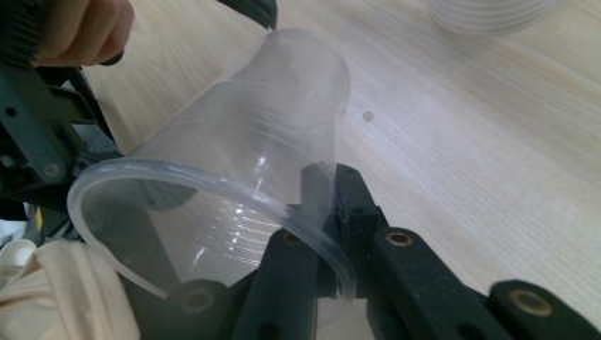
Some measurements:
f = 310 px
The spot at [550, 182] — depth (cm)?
13.5cm
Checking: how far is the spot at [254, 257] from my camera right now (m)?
0.156m
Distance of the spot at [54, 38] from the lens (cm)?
13.3cm
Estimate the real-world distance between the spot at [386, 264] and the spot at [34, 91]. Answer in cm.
13.3cm
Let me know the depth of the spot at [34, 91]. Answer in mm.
111mm
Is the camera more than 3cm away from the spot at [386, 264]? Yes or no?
Yes
